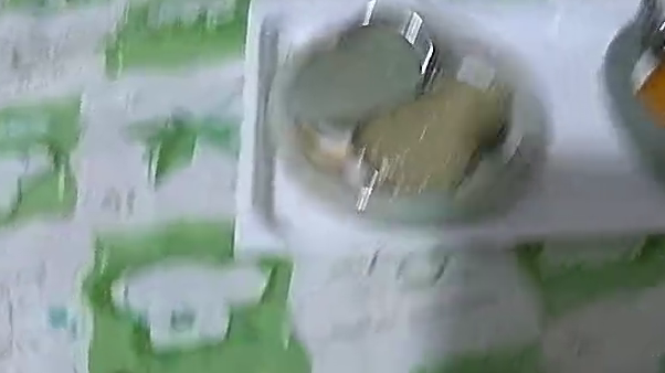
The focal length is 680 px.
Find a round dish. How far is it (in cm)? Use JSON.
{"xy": [323, 161], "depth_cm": 15.7}
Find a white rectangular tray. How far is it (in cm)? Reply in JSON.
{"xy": [593, 187], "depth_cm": 15.7}
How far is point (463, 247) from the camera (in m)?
0.149
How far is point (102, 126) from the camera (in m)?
0.170
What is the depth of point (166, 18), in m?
0.199
